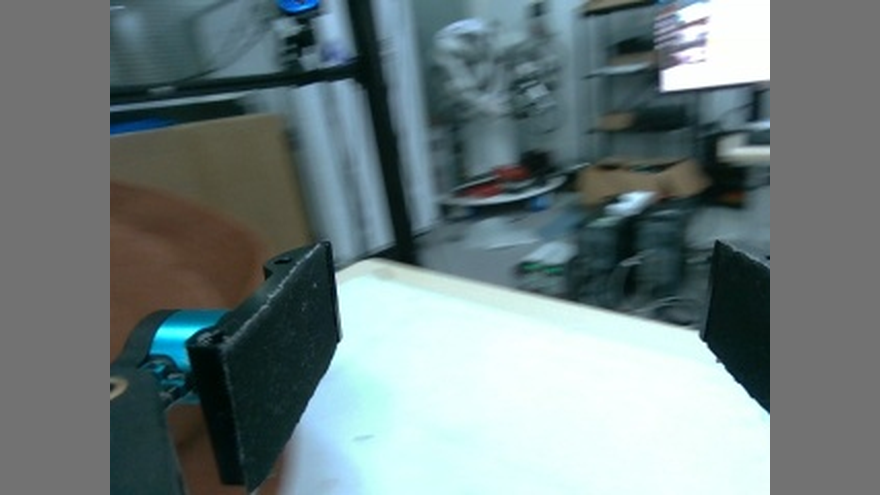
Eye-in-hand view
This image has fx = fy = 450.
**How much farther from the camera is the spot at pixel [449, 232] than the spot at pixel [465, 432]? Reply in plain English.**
Along the viewing axis, the spot at pixel [449, 232] lies beyond the spot at pixel [465, 432] by 2.62 metres.

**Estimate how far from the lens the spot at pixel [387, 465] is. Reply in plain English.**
The distance from the camera to the spot at pixel [387, 465] is 0.39 metres.

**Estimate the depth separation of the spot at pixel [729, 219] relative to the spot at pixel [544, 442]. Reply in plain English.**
The depth gap between the spot at pixel [544, 442] and the farther spot at pixel [729, 219] is 2.05 metres.

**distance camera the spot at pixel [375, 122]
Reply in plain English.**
The camera sees the spot at pixel [375, 122] at a depth of 1.51 metres.

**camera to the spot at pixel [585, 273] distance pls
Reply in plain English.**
The depth of the spot at pixel [585, 273] is 1.68 metres.

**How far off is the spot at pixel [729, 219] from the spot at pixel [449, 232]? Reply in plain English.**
The distance separating the spot at pixel [449, 232] and the spot at pixel [729, 219] is roughly 1.70 metres.

